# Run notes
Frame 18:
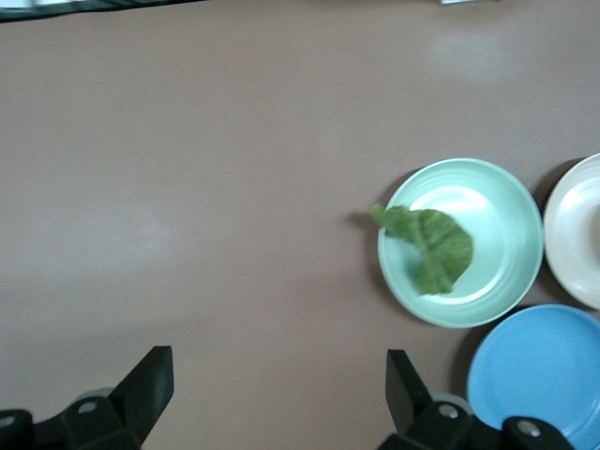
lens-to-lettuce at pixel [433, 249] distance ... 42.6 centimetres
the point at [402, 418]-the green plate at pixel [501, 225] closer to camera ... The point at [402, 418]
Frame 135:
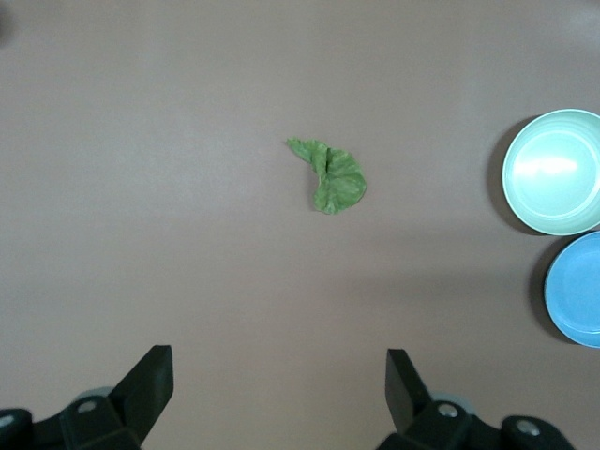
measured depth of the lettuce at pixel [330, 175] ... 59.1 centimetres
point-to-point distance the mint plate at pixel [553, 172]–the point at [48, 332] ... 89.1 centimetres
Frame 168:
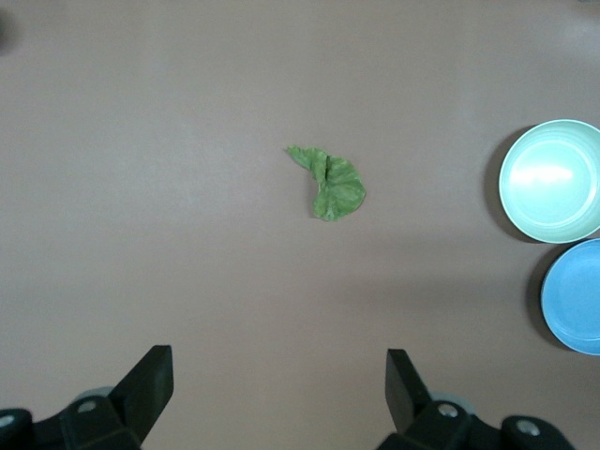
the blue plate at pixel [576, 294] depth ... 60.4 centimetres
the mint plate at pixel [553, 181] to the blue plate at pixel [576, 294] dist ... 19.5 centimetres
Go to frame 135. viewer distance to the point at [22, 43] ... 58.6 centimetres
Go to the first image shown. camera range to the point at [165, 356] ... 14.2 centimetres
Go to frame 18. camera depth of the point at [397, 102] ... 44.0 centimetres
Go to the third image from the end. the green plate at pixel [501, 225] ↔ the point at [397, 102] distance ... 19.4 centimetres
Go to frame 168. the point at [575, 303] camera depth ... 60.5 centimetres
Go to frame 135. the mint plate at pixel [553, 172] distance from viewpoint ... 57.8 centimetres
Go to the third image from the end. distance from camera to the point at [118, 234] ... 42.1 centimetres
